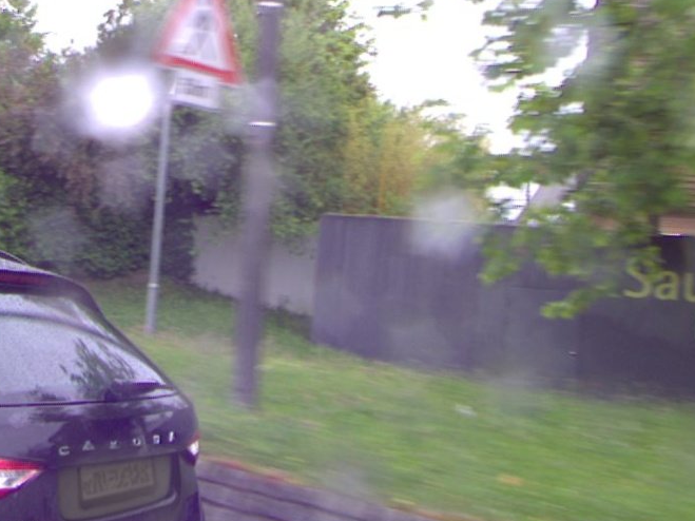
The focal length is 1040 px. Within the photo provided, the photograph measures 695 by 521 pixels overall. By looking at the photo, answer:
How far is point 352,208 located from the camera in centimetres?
2476

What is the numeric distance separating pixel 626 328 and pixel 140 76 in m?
11.4

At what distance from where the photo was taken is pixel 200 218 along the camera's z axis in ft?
80.1

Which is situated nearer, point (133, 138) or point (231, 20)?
point (231, 20)

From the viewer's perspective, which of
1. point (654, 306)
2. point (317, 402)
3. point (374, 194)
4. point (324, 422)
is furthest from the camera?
point (374, 194)

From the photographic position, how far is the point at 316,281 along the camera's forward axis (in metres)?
23.9

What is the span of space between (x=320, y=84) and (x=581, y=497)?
56.7 ft

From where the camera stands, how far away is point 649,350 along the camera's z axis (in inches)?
800

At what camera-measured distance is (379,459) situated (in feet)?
19.5

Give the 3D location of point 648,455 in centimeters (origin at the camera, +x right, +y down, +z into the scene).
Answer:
(179, 115, 681)

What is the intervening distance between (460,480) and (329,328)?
1556 cm

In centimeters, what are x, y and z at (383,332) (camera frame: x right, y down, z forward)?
(63, 139, 2114)

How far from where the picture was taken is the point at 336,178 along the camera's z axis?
2412 centimetres

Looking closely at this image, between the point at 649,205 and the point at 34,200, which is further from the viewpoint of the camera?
the point at 34,200

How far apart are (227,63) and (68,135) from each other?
609 inches

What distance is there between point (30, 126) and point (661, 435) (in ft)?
51.1

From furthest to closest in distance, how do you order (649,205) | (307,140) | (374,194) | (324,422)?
(374,194) > (307,140) > (649,205) > (324,422)

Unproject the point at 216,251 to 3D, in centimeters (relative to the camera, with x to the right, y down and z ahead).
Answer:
(-311, -21, 2431)

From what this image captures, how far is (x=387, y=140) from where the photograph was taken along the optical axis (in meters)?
24.2

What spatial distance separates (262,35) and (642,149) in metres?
5.56

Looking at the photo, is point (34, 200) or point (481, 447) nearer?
point (481, 447)

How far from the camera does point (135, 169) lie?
72.9 feet

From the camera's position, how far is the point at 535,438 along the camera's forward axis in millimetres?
7056
